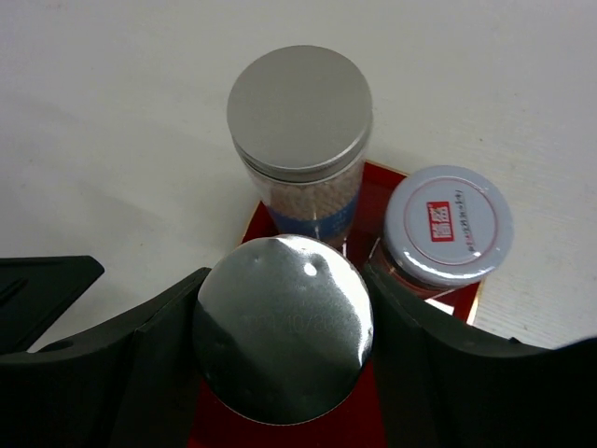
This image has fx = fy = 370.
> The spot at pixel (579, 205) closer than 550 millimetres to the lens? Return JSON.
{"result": true}
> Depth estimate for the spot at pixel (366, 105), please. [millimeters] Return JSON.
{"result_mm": 141}
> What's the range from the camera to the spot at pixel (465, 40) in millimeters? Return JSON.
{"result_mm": 325}
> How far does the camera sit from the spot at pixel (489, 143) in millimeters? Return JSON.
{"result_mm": 294}
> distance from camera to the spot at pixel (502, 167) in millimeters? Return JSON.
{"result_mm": 287}
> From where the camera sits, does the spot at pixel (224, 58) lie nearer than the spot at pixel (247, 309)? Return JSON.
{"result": false}
